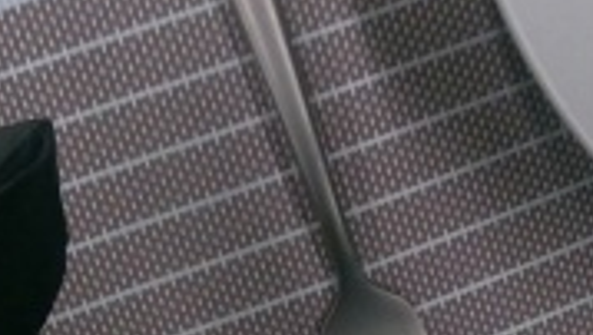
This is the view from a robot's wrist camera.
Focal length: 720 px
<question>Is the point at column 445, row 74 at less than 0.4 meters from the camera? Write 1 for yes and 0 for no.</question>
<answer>1</answer>
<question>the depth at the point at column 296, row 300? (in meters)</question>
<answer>0.159 meters.</answer>
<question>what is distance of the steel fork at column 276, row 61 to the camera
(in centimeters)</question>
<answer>14.6 centimeters.</answer>
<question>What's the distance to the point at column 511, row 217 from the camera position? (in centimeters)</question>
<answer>16.3 centimeters.</answer>
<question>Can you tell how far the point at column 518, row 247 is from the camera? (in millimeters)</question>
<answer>165 millimeters.</answer>
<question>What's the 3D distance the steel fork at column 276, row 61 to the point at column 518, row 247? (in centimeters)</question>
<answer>6.9 centimeters.</answer>
